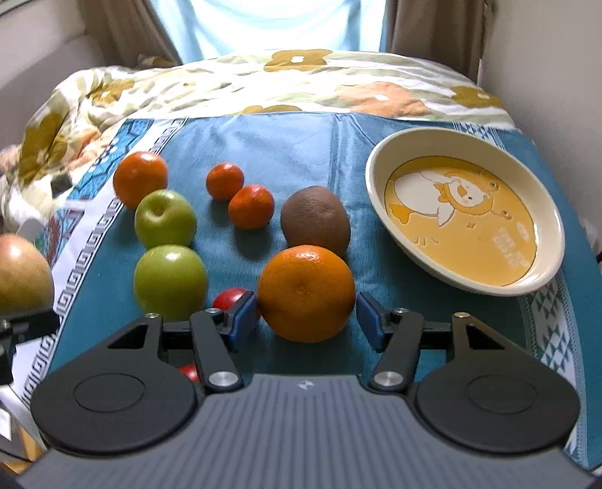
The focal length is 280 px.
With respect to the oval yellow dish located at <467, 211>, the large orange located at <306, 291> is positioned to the left in the frame.
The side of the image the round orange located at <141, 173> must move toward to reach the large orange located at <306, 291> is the right.
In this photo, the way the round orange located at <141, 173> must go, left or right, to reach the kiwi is right.
